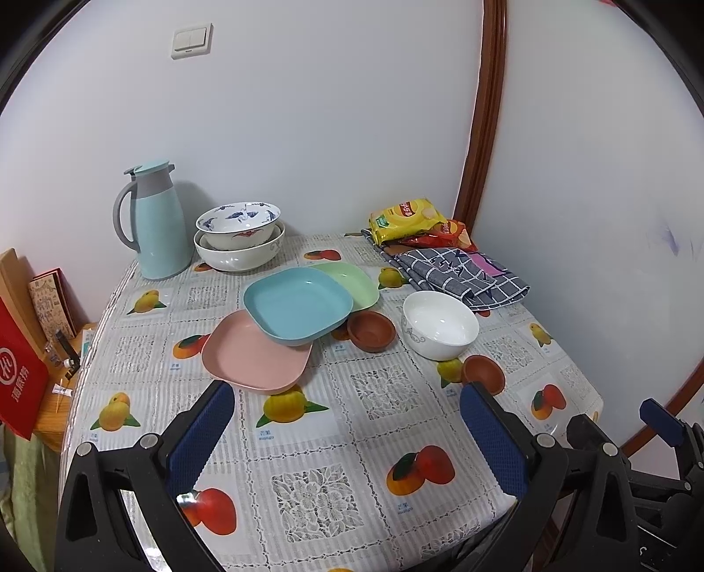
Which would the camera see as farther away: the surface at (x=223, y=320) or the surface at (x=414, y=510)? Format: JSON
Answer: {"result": "surface at (x=223, y=320)"}
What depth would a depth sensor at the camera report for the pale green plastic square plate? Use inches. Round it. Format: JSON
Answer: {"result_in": 20}
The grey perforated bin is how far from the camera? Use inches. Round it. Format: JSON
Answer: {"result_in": null}
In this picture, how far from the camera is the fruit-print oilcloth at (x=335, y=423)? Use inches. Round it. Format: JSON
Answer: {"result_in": 12}
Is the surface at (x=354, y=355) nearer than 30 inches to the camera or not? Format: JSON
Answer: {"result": true}
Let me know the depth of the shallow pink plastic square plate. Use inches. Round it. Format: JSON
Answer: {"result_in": 14}
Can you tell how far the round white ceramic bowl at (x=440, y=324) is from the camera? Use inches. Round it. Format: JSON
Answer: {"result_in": 17}
